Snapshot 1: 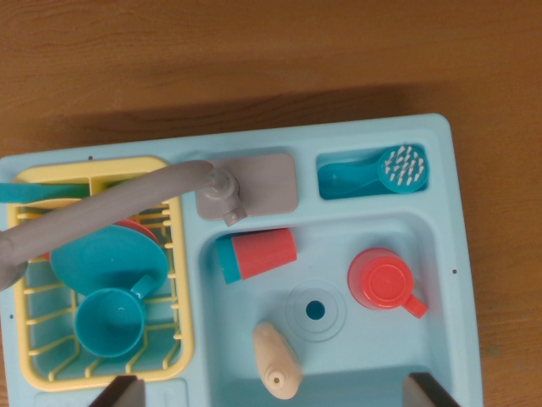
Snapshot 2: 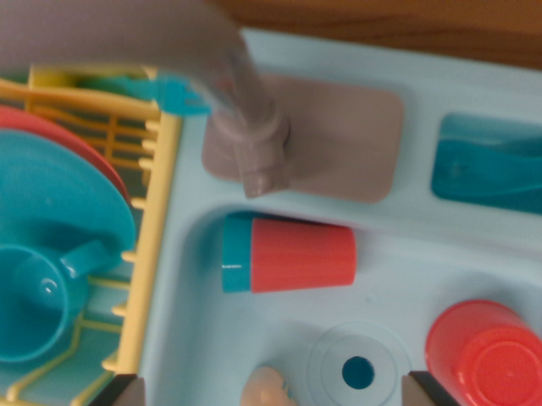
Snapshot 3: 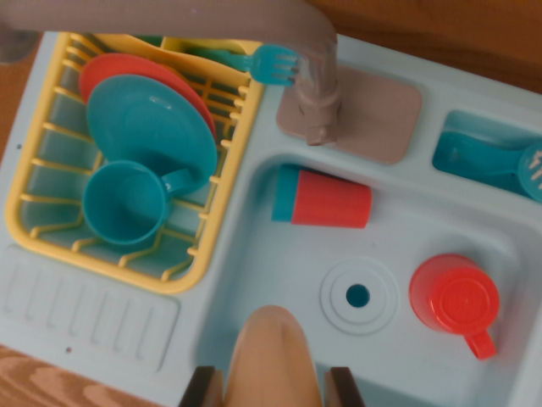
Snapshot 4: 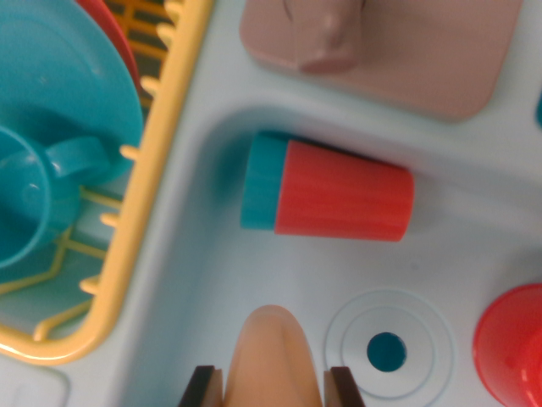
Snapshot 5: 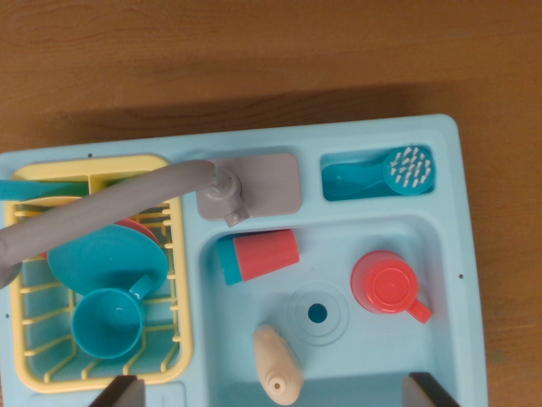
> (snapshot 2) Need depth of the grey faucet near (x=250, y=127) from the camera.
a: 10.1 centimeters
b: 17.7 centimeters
b: 17.7 centimeters
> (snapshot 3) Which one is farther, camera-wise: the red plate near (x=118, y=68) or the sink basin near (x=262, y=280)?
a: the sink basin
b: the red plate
a: the sink basin
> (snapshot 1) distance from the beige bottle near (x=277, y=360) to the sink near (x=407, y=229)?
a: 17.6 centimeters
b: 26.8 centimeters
a: 17.6 centimeters
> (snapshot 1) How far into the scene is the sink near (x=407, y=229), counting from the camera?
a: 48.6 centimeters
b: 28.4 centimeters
a: 48.6 centimeters
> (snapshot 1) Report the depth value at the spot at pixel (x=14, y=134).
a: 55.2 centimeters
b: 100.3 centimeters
a: 55.2 centimeters
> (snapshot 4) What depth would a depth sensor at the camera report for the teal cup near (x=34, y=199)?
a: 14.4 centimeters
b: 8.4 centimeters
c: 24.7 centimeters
c: 24.7 centimeters
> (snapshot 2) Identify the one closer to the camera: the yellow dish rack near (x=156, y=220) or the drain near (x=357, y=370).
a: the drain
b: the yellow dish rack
b: the yellow dish rack
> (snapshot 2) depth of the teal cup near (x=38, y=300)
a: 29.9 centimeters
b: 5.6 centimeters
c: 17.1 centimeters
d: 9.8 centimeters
a: 29.9 centimeters
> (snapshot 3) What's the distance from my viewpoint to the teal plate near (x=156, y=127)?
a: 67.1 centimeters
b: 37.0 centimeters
b: 37.0 centimeters
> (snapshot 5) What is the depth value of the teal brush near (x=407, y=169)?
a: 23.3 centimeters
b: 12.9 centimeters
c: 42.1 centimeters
c: 42.1 centimeters
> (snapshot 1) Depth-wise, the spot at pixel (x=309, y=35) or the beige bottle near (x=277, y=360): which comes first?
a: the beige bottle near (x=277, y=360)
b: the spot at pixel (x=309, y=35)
a: the beige bottle near (x=277, y=360)
